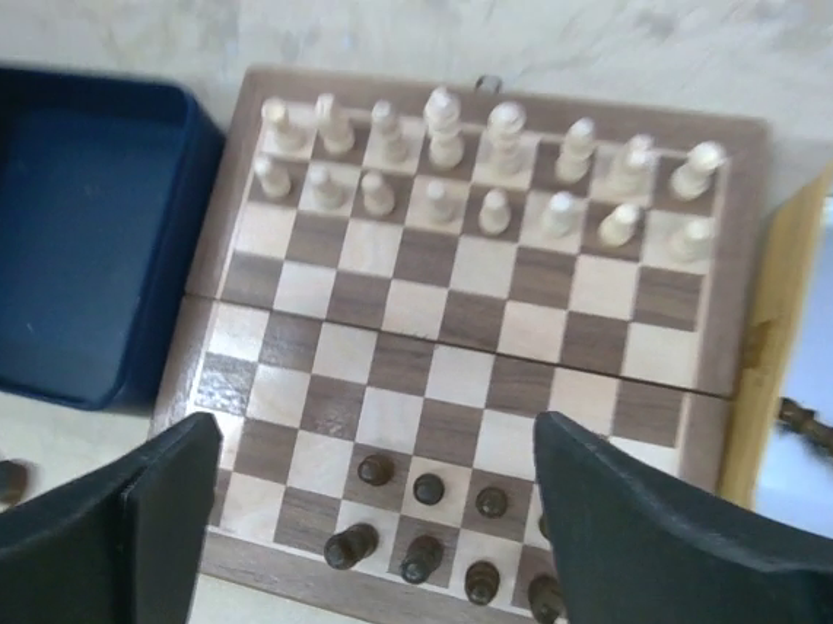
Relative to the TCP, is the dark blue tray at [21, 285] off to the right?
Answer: No.
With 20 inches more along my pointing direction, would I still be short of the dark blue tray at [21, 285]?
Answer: No.
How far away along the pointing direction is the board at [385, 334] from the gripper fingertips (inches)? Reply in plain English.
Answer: For the fingertips to be even with the board at [385, 334], the arm must advance 5.4 inches.
